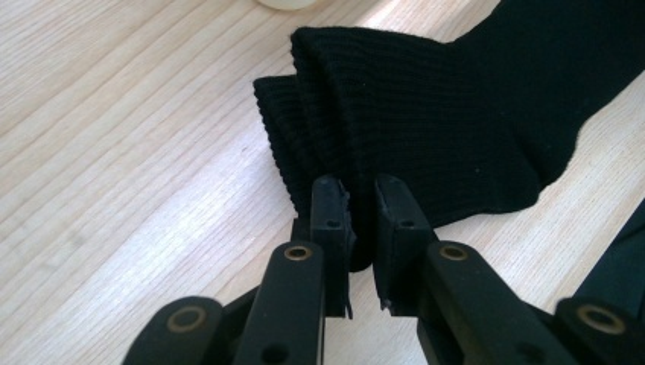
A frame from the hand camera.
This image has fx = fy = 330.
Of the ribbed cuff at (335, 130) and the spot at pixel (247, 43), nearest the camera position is the ribbed cuff at (335, 130).
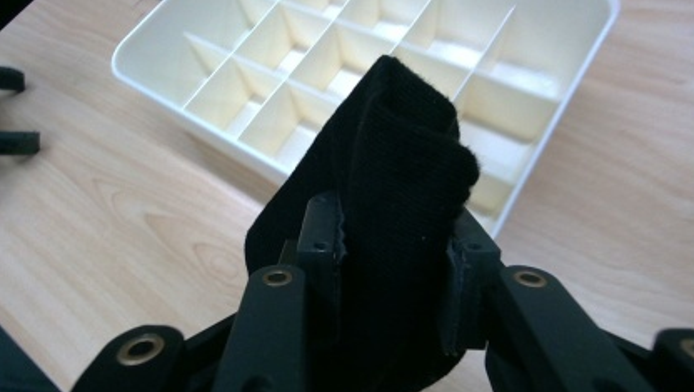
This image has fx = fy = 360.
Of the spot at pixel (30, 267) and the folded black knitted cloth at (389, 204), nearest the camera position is the folded black knitted cloth at (389, 204).
